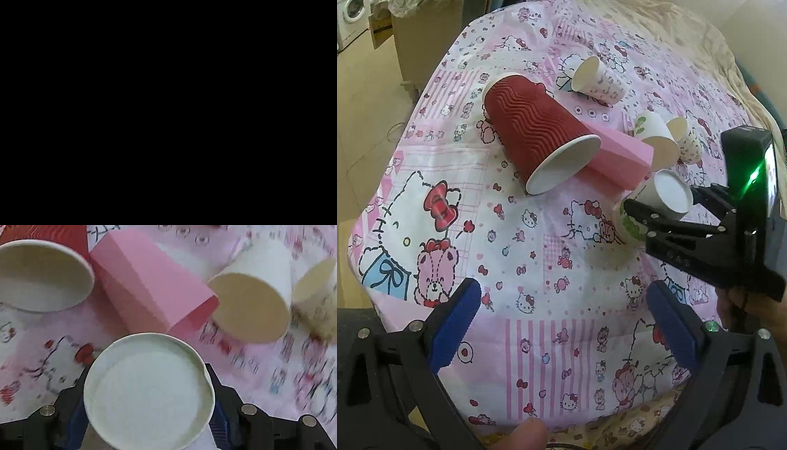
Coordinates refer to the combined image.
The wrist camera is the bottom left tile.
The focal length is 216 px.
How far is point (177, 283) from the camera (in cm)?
13.2
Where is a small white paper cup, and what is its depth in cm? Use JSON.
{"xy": [149, 396], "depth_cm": 8.2}
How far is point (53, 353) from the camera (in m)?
0.167
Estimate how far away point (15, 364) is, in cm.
15.5
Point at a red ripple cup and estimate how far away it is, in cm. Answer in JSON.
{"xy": [45, 246], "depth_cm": 11.2}
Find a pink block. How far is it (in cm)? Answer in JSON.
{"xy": [153, 281], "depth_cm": 13.4}
